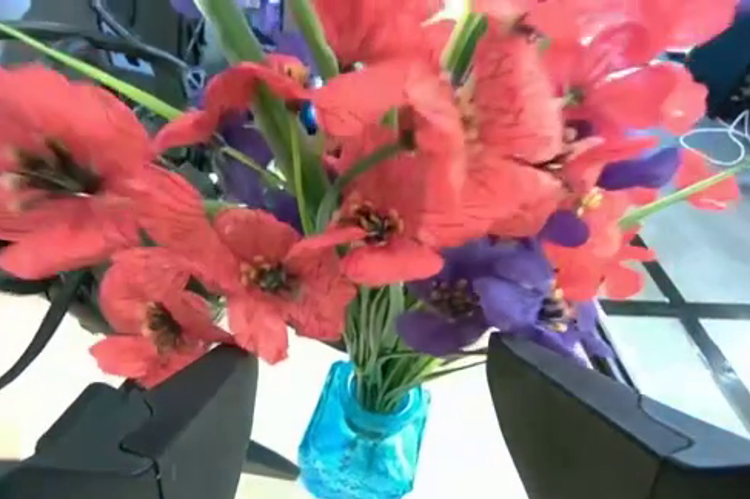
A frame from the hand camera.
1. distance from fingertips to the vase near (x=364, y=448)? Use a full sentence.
The vase near (x=364, y=448) sits 182 mm from the gripper's fingertips.
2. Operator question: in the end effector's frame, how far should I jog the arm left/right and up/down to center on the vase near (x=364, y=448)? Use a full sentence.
In the gripper's own frame, pointing the fingers straight at the vase near (x=364, y=448) calls for a shift of 4 mm right and 131 mm down.
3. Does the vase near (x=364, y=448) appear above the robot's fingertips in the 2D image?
No.
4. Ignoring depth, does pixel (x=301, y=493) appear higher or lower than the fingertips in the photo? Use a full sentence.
Pixel (x=301, y=493) is lower in the photo.
